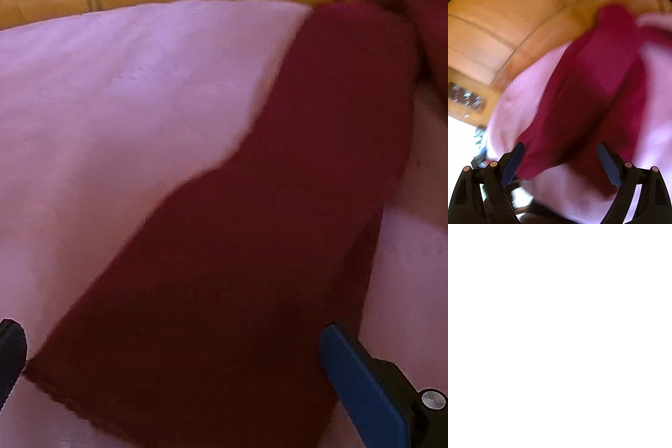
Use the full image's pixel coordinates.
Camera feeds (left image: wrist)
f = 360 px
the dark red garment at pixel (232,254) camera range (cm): 15.2
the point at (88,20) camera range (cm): 41.3
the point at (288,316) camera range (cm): 13.3
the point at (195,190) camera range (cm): 17.9
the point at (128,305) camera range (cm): 13.4
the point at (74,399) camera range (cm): 10.8
